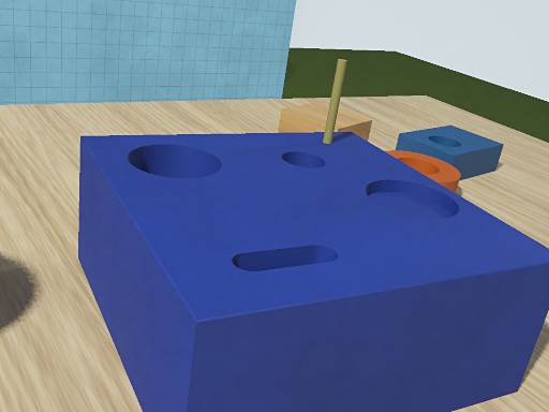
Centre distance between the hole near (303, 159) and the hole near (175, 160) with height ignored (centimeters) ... 6.0
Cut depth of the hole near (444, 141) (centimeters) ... 0.6
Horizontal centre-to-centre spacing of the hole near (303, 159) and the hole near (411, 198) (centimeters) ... 5.4
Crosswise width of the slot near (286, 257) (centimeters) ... 1.1
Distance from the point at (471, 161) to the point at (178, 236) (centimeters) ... 34.1
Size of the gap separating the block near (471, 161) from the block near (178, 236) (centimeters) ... 14.7
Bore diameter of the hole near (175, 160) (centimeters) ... 3.9
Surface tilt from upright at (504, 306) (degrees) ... 0
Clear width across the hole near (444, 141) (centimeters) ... 2.6
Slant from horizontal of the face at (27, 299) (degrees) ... 0
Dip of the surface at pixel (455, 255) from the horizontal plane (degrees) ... 0
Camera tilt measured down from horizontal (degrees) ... 24
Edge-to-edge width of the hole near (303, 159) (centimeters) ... 2.1
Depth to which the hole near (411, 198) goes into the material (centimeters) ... 0.6
